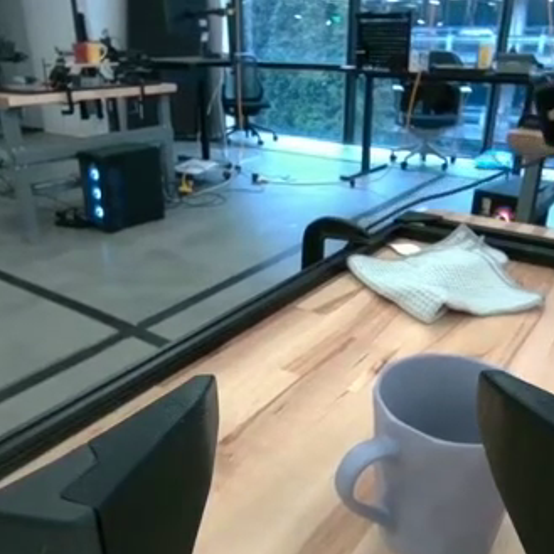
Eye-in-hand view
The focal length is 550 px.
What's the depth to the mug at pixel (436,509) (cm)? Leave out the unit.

29

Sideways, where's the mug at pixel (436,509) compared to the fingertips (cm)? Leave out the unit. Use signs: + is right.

+6

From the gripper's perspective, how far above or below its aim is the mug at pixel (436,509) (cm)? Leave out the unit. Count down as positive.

+15

